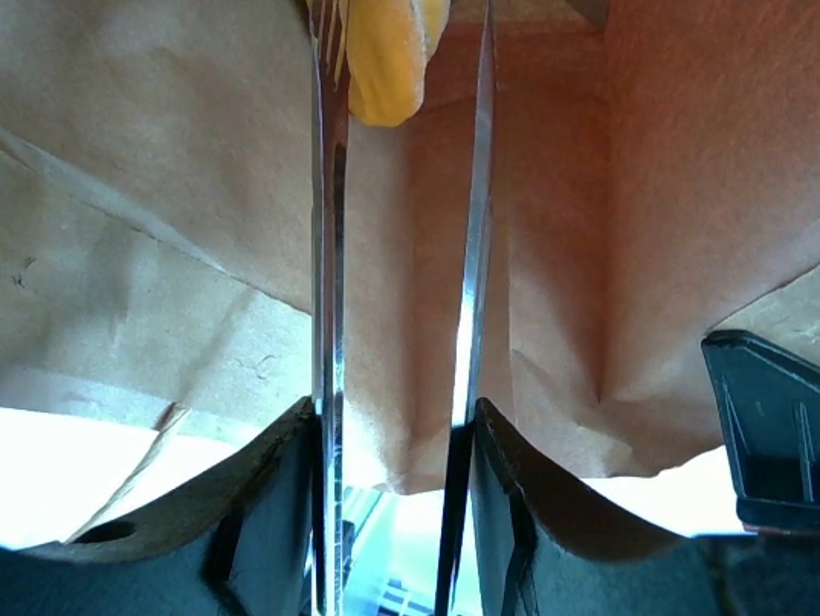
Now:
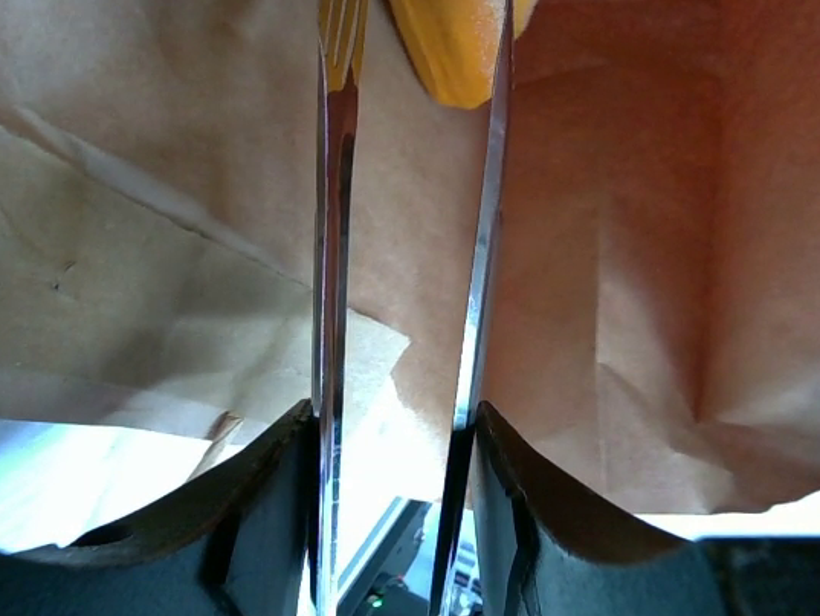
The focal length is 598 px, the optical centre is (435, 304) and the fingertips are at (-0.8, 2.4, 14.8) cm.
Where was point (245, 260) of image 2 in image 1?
[189, 260]
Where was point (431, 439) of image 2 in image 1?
[366, 428]
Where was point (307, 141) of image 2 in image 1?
[244, 153]
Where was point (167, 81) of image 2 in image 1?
[114, 98]
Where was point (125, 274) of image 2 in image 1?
[79, 271]
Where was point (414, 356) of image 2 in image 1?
[347, 353]
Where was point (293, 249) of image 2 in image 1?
[234, 251]
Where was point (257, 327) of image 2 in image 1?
[201, 322]
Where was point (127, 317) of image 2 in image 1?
[81, 311]
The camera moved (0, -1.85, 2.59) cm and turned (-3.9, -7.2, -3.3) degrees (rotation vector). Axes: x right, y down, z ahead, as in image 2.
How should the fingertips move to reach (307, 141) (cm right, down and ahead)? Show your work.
Match in image 1: (244, 153)
Lens distortion: small
With the camera's turn undone = (244, 153) rotated by (3.9, 7.2, 3.3) degrees = (331, 106)
Shift in y = 106 - 141 = -35 px
Pixels from centre = 106 - 304 = -198 px
Depth = (focal length * move down - pixels from centre * move ahead) / shift = (598 * (-1.85) - (-198) * 2.59) / (-35) = (-1106.3 - (-512.82)) / (-35) = -593.48 / (-35) = 17.0 cm
Right of the camera = (x - centre x) * depth / focal length = (307 - 435) * 17.0 / 598 = -3.6 cm
Down from the camera = (y - centre y) * depth / focal length = (141 - 304) * 17.0 / 598 = -4.6 cm
Offset = (right, down, depth) - fingertips = (-3.6, -4.6, 17.0) - (-0.8, 2.4, 14.8) = (-2.8, -7.0, 2.2) cm
Would closing now pinch that exact spot? no
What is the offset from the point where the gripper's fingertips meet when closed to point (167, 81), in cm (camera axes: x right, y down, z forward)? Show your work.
Match in image 1: (114, 98)
Lens distortion: small
With the camera's turn undone = (114, 98) rotated by (3.9, 7.2, 3.3) degrees = (211, 49)
Shift in x = 211 - 167 = 44 px
Pixels from centre = 211 - 435 = -224 px
Depth = (focal length * move right - pixels from centre * move ahead) / shift = (598 * 0 - (-224) * 2.59) / 44 = (0 - (-580.16)) / 44 = 580.16 / 44 = 13.2 cm
Right of the camera = (x - centre x) * depth / focal length = (167 - 435) * 13.2 / 598 = -5.9 cm
Down from the camera = (y - centre y) * depth / focal length = (81 - 304) * 13.2 / 598 = -4.9 cm
Offset = (right, down, depth) - fingertips = (-5.9, -4.9, 13.2) - (-0.8, 2.4, 14.8) = (-5.1, -7.3, -1.6) cm
Would closing now pinch that exact spot? no
